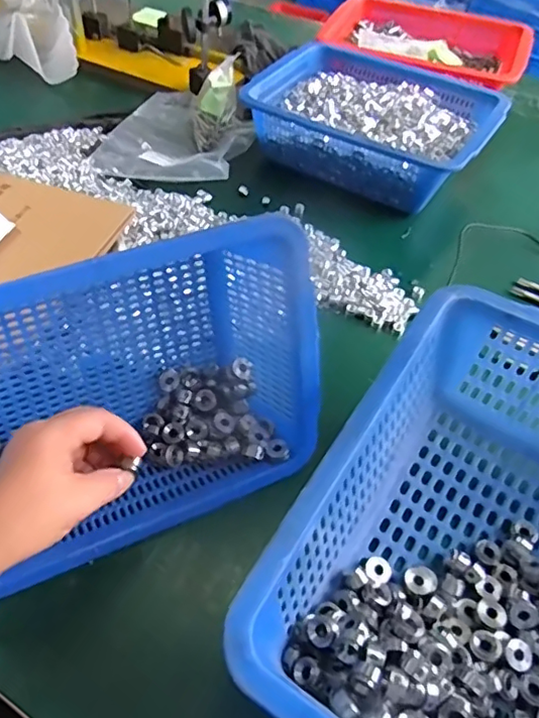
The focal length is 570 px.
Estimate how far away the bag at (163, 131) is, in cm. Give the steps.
Opposite edges: (102, 141), (252, 140)
Physical size ~ 21.1 cm
Size in the image = sqrt((252 - 102)**2 + (141 - 140)**2) = 150 px
Depth = focal length * physical size / size in the image = 570 * 21.1 / 150 = 80.2 cm
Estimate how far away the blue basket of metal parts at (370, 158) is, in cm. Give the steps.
Opposite edges: (242, 88), (473, 159)
Physical size ~ 34.0 cm
Size in the image = sqrt((473 - 242)**2 + (159 - 88)**2) = 242 px
Depth = focal length * physical size / size in the image = 570 * 34.0 / 242 = 80.1 cm
